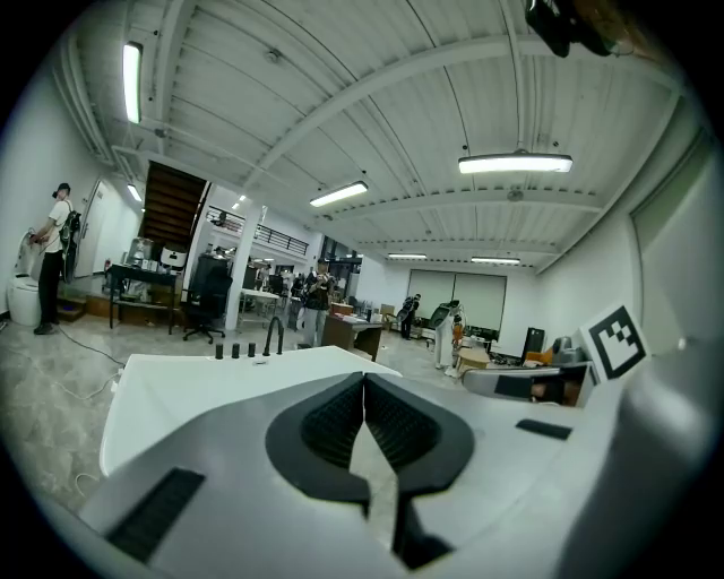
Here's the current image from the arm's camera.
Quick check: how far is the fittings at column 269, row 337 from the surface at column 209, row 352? about 166.1 cm
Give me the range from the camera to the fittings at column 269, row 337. about 104.3 cm
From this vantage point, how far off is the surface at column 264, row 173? about 250.5 cm
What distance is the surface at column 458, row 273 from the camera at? about 507.1 cm
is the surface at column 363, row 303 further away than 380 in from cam no
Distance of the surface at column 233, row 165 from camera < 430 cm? yes
